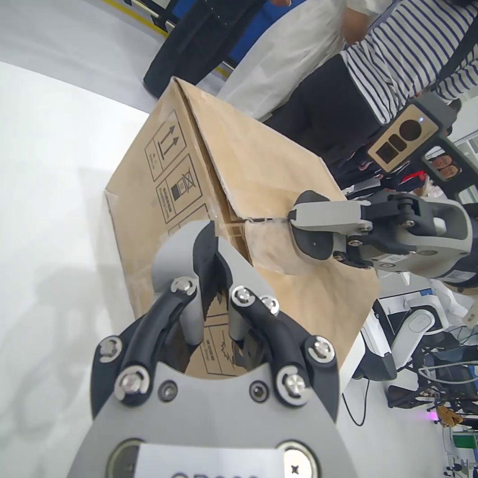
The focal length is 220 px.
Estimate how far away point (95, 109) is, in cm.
29.5
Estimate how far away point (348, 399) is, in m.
1.588
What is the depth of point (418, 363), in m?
1.962
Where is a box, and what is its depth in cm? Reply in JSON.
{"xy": [200, 160], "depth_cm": 14.9}
